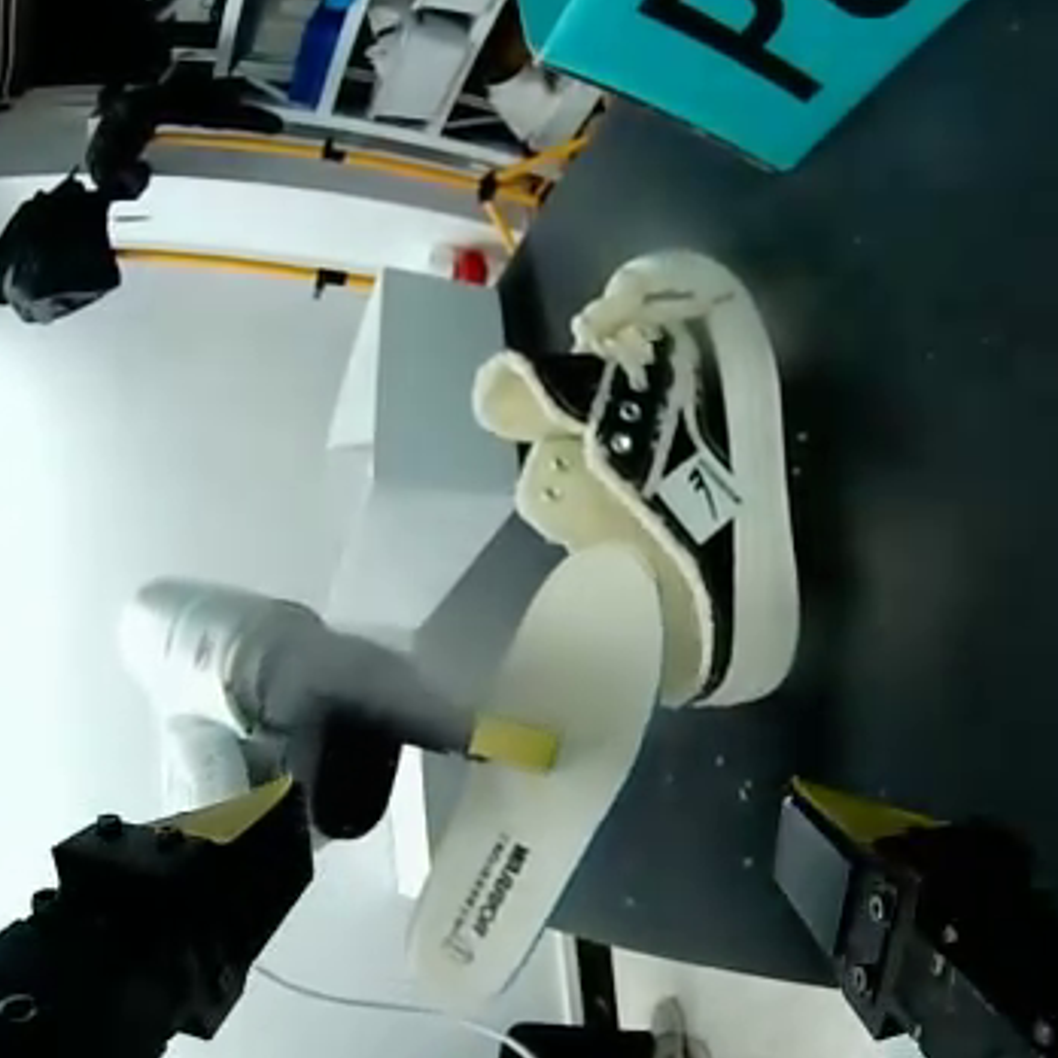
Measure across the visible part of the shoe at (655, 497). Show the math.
Real span ≈ 12.6 cm
Endpoints: (556, 542), (783, 440)
Apparent span = sqrt((783 - 556)^2 + (542 - 440)^2) = 249 px
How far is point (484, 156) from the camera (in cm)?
216.4
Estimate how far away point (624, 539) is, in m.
0.317
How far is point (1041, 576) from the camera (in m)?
0.177
